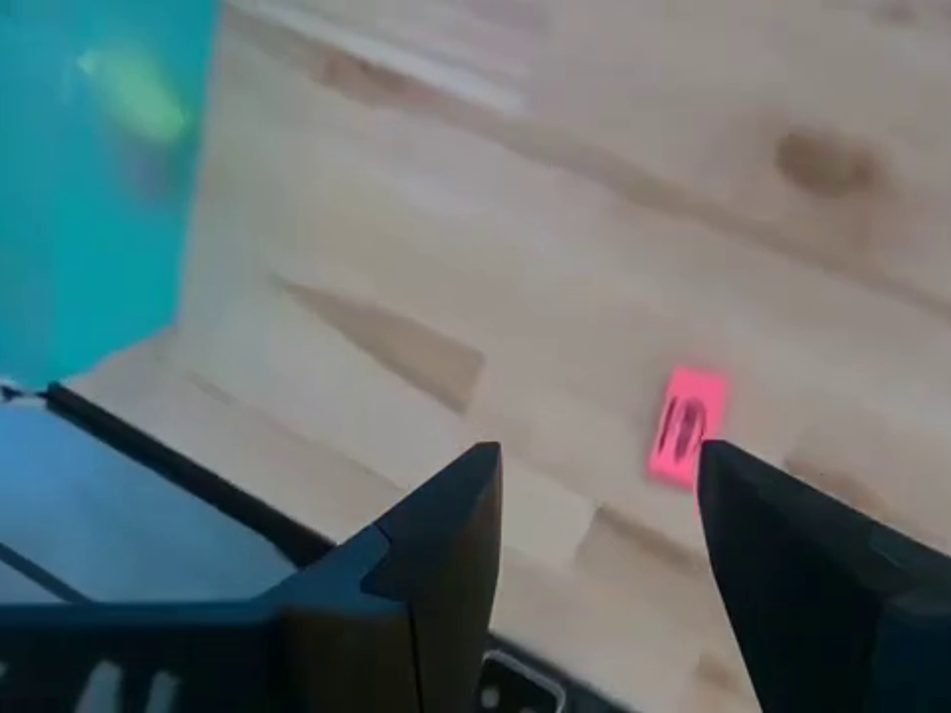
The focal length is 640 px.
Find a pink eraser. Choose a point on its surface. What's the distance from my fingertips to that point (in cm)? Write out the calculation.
Where the fingertips would meet: pixel (610, 467), depth: about 10.9 cm
Pink eraser: pixel (696, 403), depth: about 24.8 cm
Ahead = object depth - fingertip depth = 24.8 - 10.9 = 13.9 cm
Right of the fingertips: about 4.7 cm
Down from the fingertips: about -0.1 cm
Total distance = sqrt(ahead^2 + right^2 + down^2) = sqrt(13.9^2 + 4.7^2 + (-0.1)^2) = 14.7 cm
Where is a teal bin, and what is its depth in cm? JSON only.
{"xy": [52, 107], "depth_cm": 30.9}
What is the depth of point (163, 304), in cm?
31.1
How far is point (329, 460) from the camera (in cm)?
31.6
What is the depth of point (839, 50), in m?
0.203
